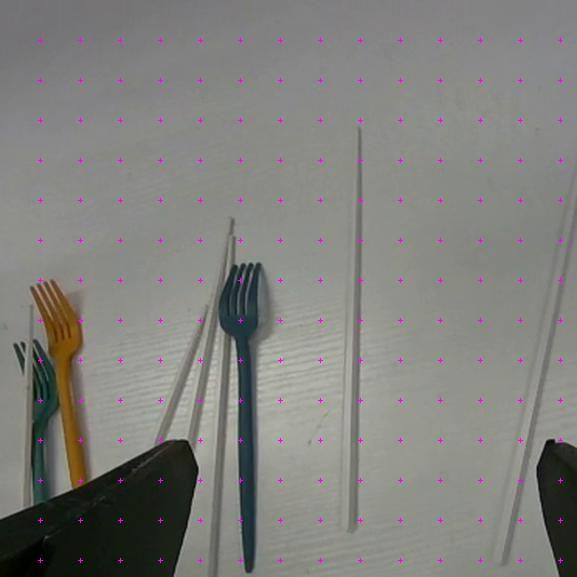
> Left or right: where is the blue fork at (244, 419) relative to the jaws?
left
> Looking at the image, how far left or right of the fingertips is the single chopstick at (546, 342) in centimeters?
9.6 to the right
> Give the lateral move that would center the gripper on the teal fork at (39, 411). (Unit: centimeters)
20.0 to the left
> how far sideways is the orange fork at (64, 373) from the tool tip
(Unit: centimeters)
18.4 to the left
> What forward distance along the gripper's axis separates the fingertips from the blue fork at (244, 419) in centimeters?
12.2
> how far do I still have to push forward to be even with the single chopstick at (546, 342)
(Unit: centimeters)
13.9
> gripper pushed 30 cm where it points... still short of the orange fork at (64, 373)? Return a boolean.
False
